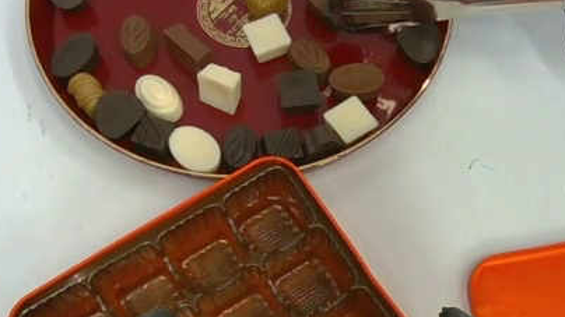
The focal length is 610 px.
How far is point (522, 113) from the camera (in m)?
0.43
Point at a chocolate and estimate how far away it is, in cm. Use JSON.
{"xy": [136, 38], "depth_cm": 42.1}
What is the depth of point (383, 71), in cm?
42.7
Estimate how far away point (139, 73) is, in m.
0.42
